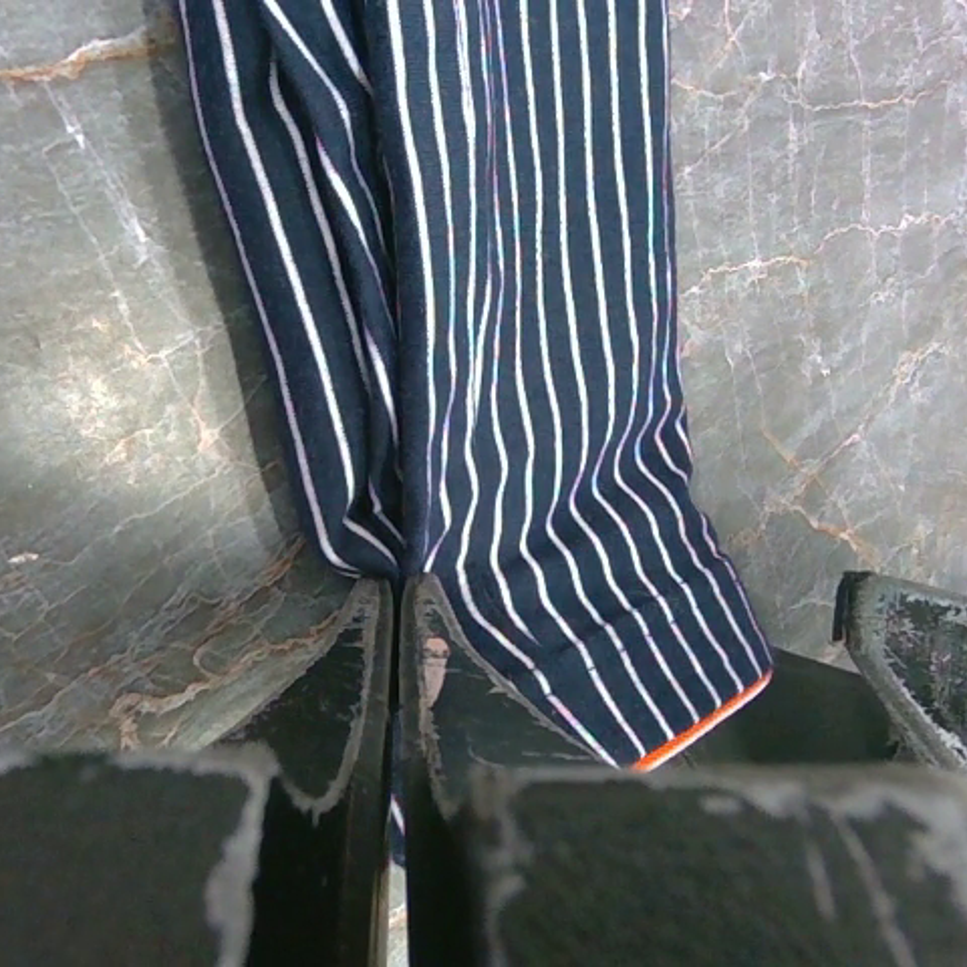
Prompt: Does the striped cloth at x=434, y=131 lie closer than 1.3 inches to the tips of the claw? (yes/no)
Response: No

